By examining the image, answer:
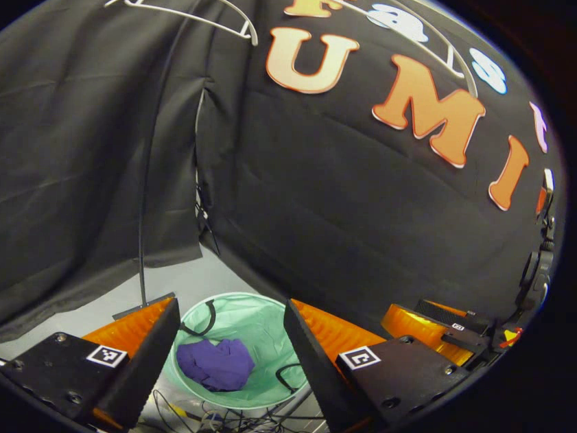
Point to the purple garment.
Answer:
(216, 364)

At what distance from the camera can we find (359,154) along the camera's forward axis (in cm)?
67.7

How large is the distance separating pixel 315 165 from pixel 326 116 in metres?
0.197

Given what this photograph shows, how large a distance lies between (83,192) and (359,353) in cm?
78.4

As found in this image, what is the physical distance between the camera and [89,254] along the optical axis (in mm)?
572

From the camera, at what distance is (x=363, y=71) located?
0.530 meters

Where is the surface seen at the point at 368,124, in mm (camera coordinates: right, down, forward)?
(277, -325, 622)

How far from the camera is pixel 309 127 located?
2.277ft

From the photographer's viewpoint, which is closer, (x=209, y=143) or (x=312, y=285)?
(x=209, y=143)

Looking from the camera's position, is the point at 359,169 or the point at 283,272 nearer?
the point at 359,169

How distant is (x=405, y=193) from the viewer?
685 millimetres

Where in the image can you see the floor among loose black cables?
(237, 420)

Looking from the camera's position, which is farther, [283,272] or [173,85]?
[283,272]

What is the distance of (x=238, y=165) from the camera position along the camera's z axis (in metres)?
0.850

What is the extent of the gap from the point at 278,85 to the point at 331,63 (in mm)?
218

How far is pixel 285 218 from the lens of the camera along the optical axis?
0.881m

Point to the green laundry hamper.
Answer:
(270, 324)

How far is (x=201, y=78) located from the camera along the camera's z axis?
56.4 cm

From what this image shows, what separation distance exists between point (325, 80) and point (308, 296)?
1.047 metres

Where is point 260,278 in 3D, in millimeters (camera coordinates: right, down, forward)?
(-126, 340, 1019)
